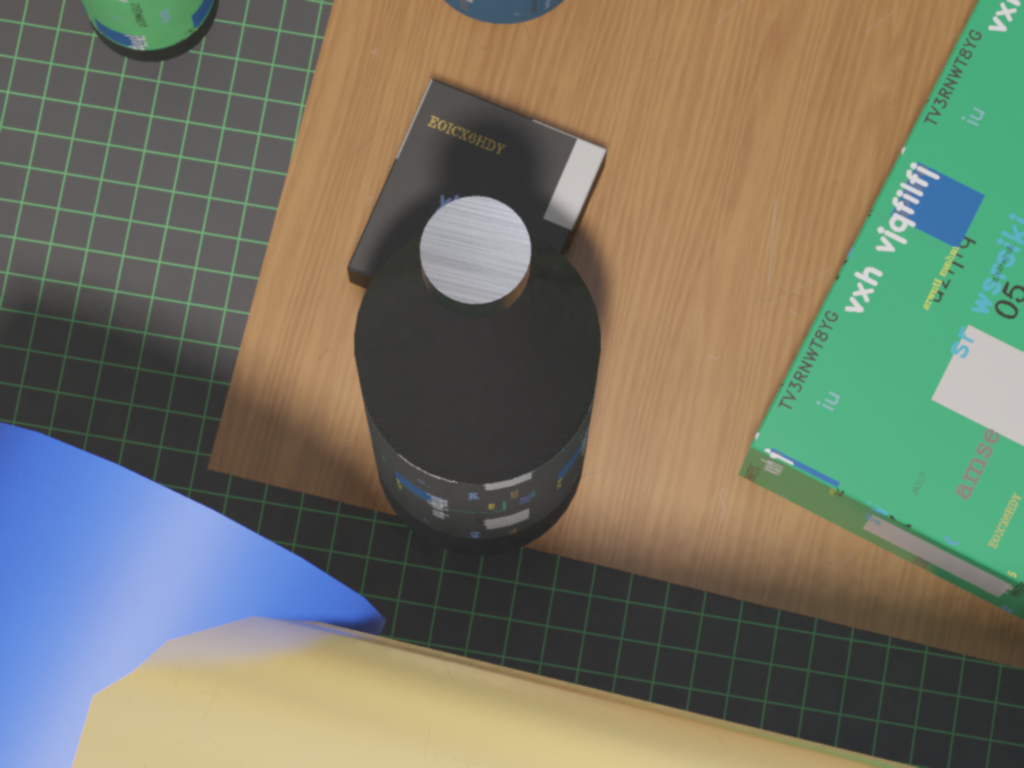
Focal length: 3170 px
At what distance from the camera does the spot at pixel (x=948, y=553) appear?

about 1100 millimeters

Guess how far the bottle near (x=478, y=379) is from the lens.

about 928 millimeters

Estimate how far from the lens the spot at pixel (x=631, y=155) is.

about 1177 millimeters

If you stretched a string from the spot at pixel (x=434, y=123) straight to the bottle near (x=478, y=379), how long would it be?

about 246 millimeters

